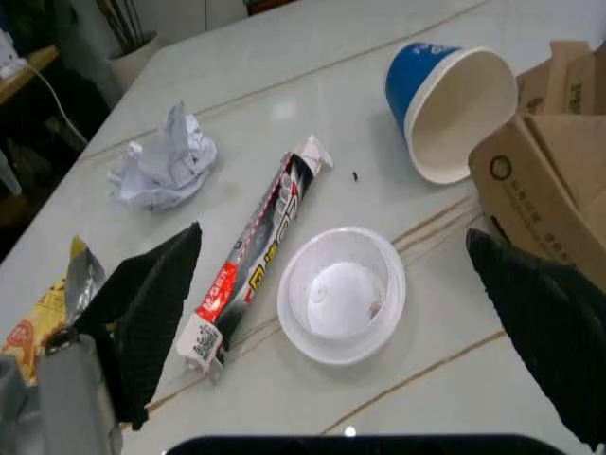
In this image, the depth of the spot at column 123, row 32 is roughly 210 cm.
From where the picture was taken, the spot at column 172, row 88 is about 59 cm away.
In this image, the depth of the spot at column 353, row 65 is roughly 46 cm.
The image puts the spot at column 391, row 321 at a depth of 20 cm.
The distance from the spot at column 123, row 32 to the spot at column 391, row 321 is 253 cm.
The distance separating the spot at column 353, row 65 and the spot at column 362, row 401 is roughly 38 cm.
